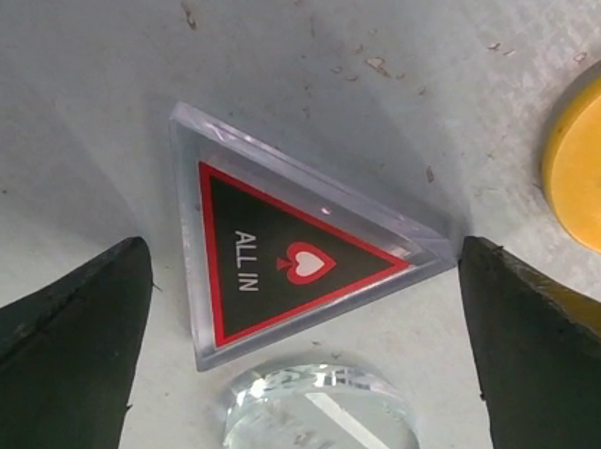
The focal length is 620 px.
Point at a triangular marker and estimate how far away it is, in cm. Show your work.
Position in the image: (300, 249)
Opposite edges: (184, 238), (398, 213)
Span in the image = √((398 - 184)² + (238 - 213)²) = 215 px
True span ≈ 5.1 cm
Distance = focal length · true span / span in the image = 620 · 5.1 / 215 = 14.7 cm
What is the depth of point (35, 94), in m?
0.132
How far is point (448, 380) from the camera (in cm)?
17.4
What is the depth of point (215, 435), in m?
0.186
